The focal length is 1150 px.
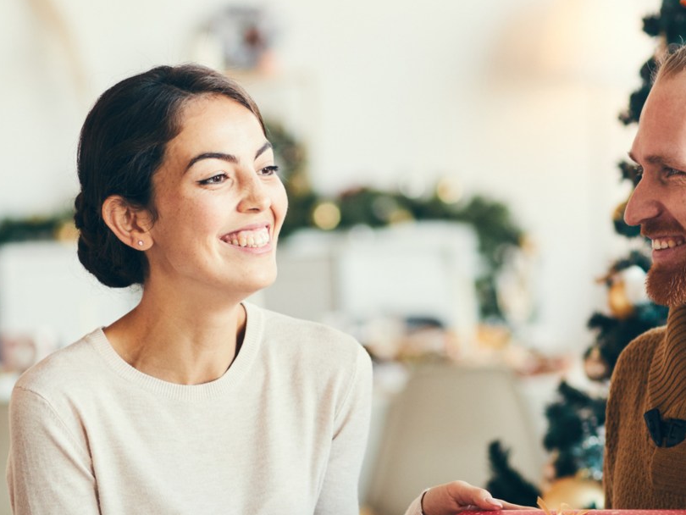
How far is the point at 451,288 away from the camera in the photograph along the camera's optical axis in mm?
6346

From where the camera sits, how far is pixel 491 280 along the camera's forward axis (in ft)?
21.3

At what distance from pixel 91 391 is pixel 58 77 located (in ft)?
19.0

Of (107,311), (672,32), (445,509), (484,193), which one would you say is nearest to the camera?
(445,509)

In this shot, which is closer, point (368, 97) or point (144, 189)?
point (144, 189)

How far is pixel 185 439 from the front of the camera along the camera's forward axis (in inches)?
66.4

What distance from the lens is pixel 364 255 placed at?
6276mm

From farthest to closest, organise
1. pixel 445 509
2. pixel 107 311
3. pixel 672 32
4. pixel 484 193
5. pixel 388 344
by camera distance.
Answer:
1. pixel 484 193
2. pixel 107 311
3. pixel 388 344
4. pixel 672 32
5. pixel 445 509

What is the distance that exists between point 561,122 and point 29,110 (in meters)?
3.25

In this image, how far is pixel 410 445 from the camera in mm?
3775

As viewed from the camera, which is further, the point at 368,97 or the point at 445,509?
the point at 368,97

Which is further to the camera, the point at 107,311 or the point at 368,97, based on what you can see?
the point at 368,97

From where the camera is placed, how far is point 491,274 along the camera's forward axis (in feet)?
21.3

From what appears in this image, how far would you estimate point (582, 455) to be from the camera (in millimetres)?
2391

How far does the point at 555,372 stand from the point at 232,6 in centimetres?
366

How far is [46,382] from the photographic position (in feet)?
5.34

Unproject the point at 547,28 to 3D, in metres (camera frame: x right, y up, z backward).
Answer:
(1.19, 1.33, -6.81)

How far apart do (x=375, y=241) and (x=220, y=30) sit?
1769 millimetres

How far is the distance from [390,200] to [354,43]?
3.90 ft

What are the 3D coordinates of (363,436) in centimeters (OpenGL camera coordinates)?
(3, -28, -181)

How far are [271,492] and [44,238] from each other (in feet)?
17.1

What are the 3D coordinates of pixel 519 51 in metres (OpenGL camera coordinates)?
(1.06, 1.24, -7.02)

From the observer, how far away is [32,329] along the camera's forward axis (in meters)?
6.34
